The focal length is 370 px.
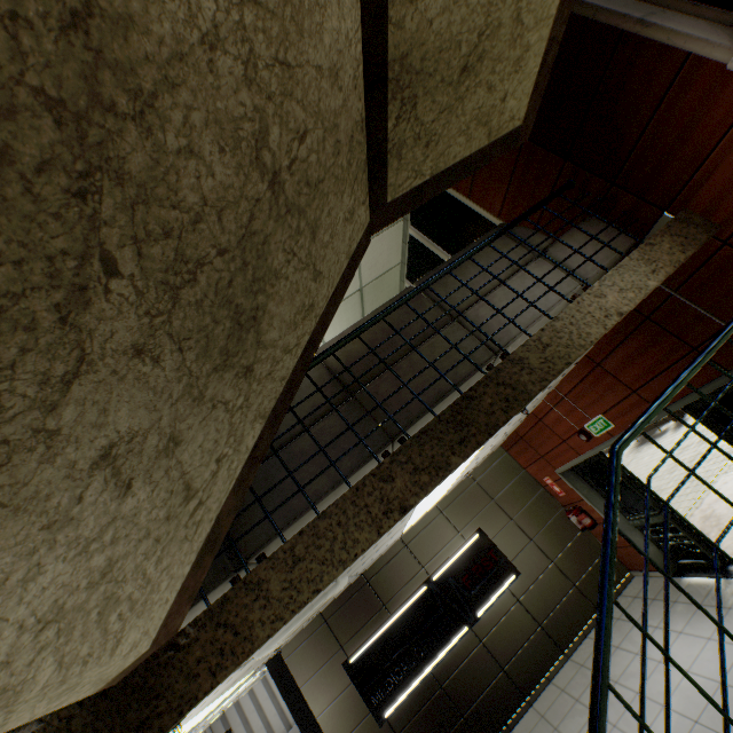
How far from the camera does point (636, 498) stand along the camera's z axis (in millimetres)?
6035

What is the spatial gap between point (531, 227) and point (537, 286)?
5.11ft

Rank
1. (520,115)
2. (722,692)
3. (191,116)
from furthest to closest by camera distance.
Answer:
(520,115), (722,692), (191,116)

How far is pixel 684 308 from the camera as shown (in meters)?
3.46

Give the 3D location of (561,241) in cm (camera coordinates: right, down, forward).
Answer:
(173, -111, 325)

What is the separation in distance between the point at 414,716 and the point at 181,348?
7.80 meters

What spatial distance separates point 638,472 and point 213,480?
55.6 feet

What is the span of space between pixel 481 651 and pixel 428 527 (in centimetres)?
217

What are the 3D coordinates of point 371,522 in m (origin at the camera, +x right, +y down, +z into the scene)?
(0.03, 0.84, 1.97)

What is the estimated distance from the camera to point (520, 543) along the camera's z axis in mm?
7305

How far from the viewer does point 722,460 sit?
31.3ft

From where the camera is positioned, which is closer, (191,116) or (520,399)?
(191,116)

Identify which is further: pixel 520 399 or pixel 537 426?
pixel 537 426

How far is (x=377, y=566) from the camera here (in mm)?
7227

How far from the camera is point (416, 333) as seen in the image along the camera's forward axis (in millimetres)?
2975

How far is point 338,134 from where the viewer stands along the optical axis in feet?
6.49

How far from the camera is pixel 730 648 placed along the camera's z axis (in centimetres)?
416

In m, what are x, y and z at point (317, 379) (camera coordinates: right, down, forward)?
(-0.37, 0.10, 2.82)

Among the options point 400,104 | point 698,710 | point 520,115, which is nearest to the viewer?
point 400,104

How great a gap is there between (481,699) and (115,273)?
830cm

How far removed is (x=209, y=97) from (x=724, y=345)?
4442 millimetres

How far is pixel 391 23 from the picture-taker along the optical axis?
2018 mm

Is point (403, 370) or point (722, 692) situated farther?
point (403, 370)
